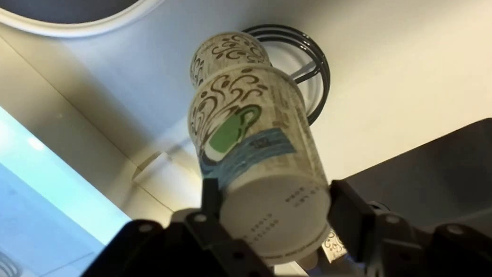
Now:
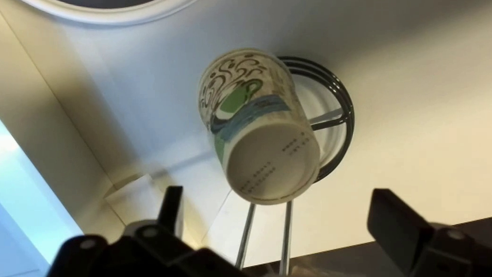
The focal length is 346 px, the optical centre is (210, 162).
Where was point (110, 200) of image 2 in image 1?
[138, 180]
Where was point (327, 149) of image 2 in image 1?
[311, 97]
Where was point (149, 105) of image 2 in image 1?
[151, 93]
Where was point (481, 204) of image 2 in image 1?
[456, 116]
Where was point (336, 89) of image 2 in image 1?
[307, 46]
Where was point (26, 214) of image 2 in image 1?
[73, 206]
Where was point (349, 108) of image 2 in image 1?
[321, 58]
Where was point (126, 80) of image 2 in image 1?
[127, 76]
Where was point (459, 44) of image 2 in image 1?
out of view
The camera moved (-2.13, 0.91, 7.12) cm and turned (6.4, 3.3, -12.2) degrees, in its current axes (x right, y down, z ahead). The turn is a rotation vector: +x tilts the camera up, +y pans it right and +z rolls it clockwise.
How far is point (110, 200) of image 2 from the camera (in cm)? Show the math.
Match in image 1: (138, 180)
Lens distortion: small
Without the rotation = (138, 180) rotated by (-6.4, -3.3, 12.2) degrees = (110, 201)
Parallax in y = 201 - 200 = 1 px, too small to triangulate
Estimated depth ~ 51.4 cm
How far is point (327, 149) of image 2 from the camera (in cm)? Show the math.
Match in image 1: (311, 97)
Lens distortion: small
Without the rotation = (311, 97) rotated by (-6.4, -3.3, 12.2) degrees = (296, 157)
Parallax in x = 296 - 327 = -31 px
Pixels from centre = 296 - 210 = 86 px
Depth = (focal length * move right - pixels from centre * move ahead) / parallax = (346 * (-2.13) - 86 * 7.12) / (-31) = (-736.98 - 612.32) / (-31) = -1349.3 / (-31) = 43.5 cm
